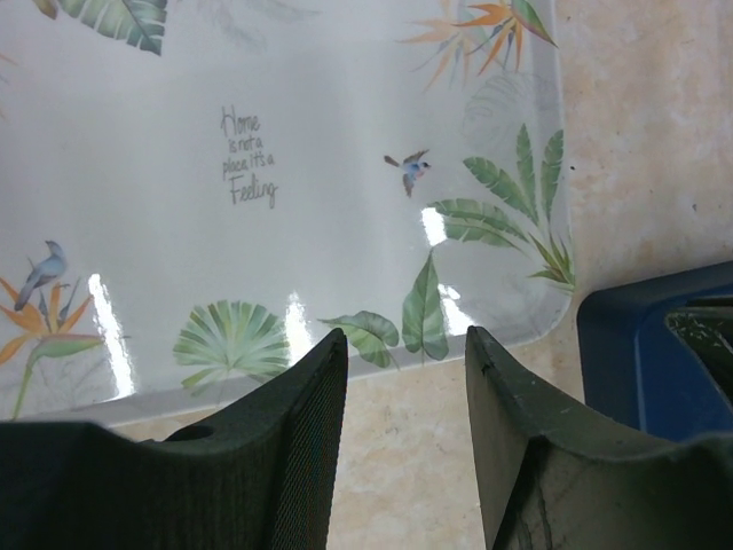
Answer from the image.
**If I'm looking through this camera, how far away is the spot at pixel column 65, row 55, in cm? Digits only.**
29.3

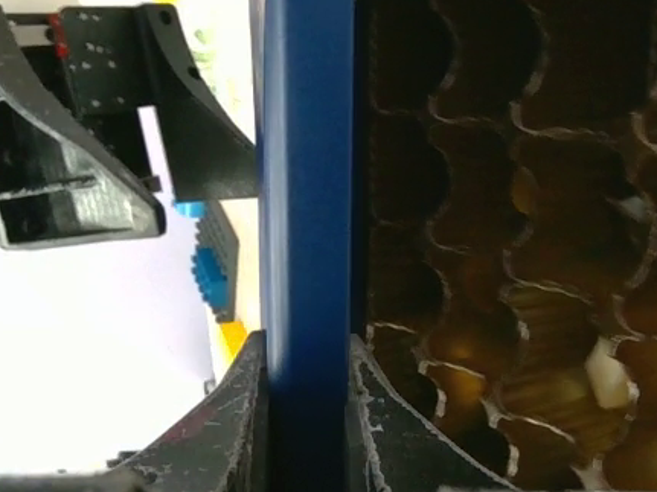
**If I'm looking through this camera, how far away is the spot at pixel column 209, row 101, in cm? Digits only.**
31.8

